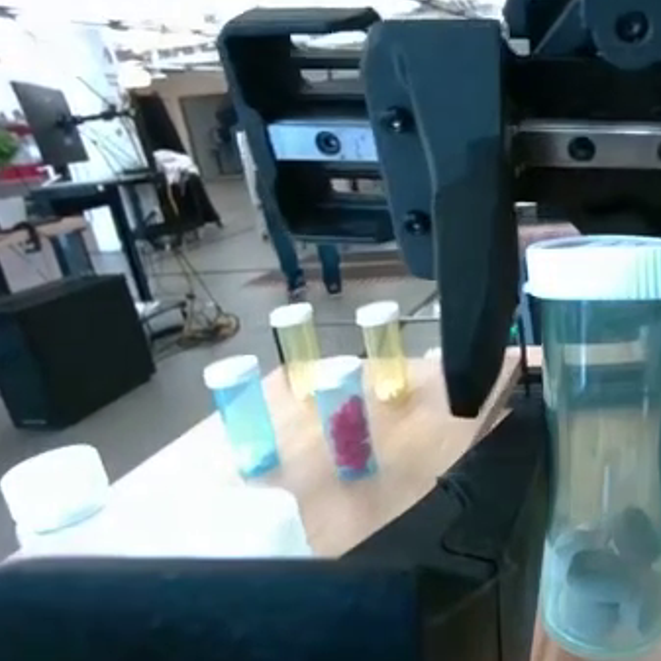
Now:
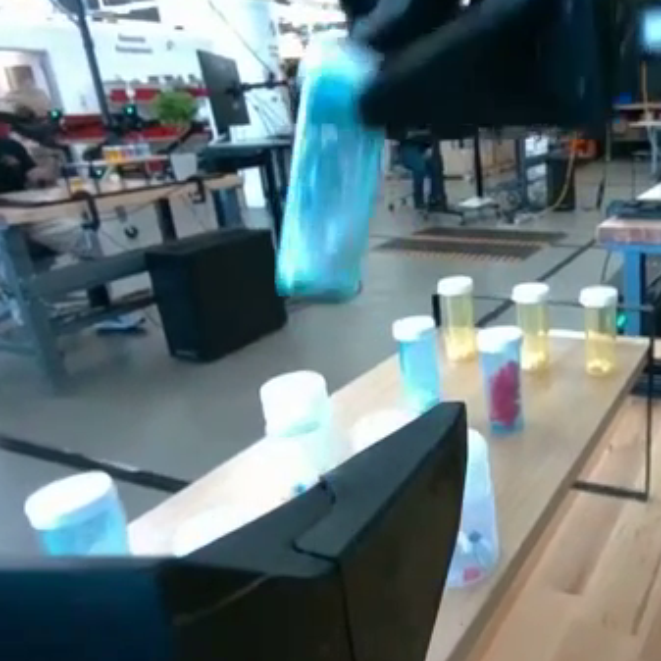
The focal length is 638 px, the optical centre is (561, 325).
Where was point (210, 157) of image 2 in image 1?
[45, 200]
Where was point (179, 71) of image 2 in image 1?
[0, 108]
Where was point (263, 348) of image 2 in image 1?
[128, 405]
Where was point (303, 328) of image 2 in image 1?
[173, 378]
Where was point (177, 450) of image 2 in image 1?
hidden
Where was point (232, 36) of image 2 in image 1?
[59, 66]
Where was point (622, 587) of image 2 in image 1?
hidden
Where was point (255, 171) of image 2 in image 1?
[104, 211]
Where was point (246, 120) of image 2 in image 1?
[83, 156]
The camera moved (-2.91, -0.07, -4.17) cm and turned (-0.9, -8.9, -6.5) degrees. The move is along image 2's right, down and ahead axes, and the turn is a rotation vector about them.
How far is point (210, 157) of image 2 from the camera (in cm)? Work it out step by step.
Match in image 1: (45, 200)
Lens distortion: too large to triangulate
Estimated depth ≈ 360.9 cm
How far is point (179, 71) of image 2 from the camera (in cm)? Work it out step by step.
Match in image 1: (0, 108)
Lens distortion: too large to triangulate
Estimated depth ≈ 397.6 cm
